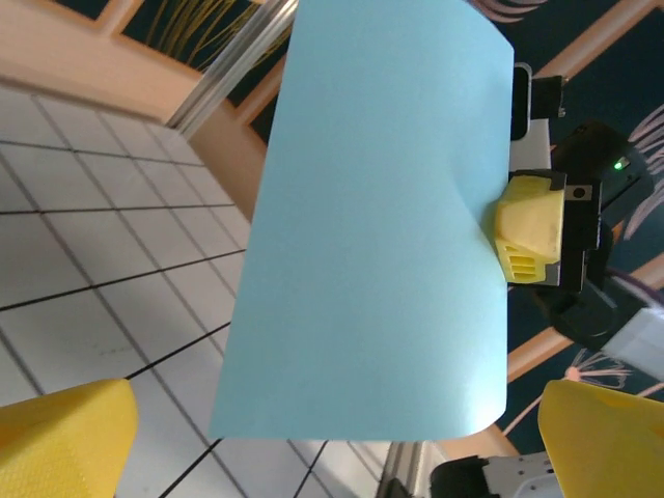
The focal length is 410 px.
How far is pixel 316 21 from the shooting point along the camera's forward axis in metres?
0.157

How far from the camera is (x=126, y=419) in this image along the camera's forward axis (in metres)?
0.090

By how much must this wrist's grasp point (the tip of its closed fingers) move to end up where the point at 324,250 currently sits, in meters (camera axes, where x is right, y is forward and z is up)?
(-0.004, 0.062, 0.034)

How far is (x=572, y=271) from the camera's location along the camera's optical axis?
0.747 ft

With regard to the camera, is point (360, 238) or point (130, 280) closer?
point (360, 238)

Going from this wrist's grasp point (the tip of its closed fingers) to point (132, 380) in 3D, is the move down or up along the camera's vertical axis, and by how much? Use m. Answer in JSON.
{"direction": "down", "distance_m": 0.086}

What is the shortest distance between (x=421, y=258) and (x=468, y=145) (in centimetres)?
5.6

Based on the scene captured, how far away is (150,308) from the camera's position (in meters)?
0.456

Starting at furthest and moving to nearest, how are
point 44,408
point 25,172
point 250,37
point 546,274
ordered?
1. point 250,37
2. point 25,172
3. point 546,274
4. point 44,408

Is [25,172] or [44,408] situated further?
[25,172]

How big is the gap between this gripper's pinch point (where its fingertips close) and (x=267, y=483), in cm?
39.1

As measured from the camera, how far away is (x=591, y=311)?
12.11 inches

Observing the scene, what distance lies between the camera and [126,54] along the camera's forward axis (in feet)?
2.092

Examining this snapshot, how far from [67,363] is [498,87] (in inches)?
14.86

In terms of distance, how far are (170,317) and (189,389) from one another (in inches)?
3.54

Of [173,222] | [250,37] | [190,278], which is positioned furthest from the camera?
[250,37]

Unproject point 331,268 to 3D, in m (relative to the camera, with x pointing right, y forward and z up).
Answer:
(0.001, 0.157, -0.006)

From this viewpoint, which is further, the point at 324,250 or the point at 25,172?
the point at 25,172

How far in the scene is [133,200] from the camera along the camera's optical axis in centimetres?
55.9

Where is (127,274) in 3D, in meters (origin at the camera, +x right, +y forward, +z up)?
(-0.230, 0.462, -0.026)

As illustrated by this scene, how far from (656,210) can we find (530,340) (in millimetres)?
285

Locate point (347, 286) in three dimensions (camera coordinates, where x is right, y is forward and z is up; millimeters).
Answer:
(6, 157, -14)

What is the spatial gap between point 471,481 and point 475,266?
376mm

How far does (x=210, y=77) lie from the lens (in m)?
0.810

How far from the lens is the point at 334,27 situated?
15.6 cm

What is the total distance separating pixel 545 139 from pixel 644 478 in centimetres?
21.6

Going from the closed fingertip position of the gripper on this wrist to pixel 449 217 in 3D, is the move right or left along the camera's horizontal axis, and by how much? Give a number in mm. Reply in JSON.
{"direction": "right", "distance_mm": 49}
